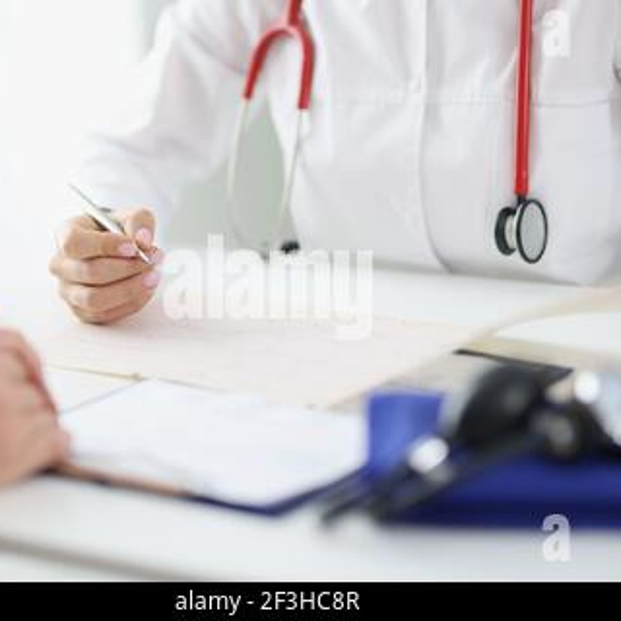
Between the stethoscope chest piece seen at 522,229 and the printed form on desk seen at 257,356, the one closer to the camera is the printed form on desk.
From the image, the width of the stethoscope chest piece seen at 522,229 is estimated at 0.05m.
Along its longest axis, the printed form on desk seen at 257,356 measures 0.28m.
The silver pen seen at 107,222 measures 0.01m across.
